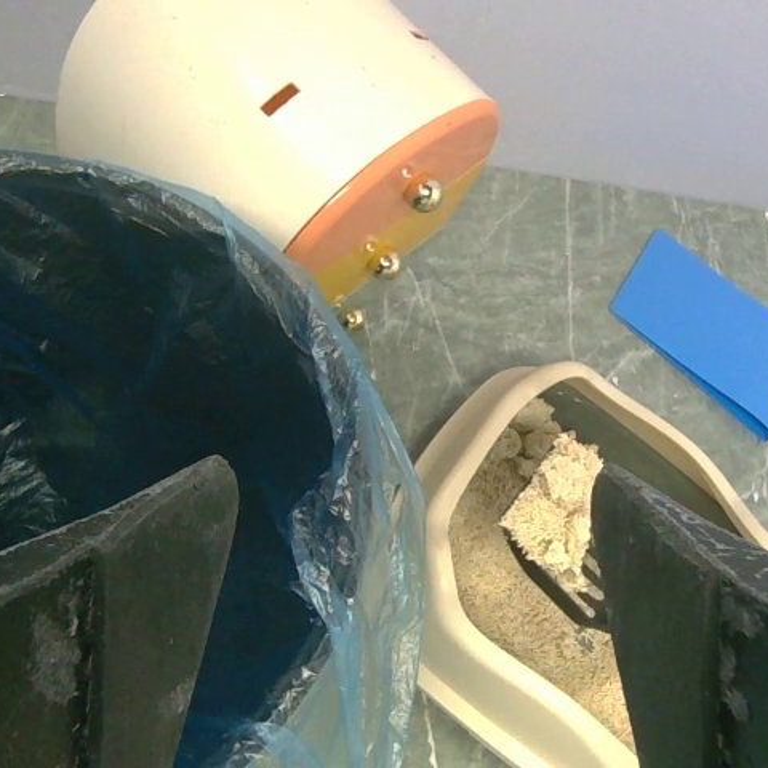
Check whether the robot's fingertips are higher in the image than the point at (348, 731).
yes

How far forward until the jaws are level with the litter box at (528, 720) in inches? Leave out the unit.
1.3

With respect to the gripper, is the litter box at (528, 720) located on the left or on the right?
right

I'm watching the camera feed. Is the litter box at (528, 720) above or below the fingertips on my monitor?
below

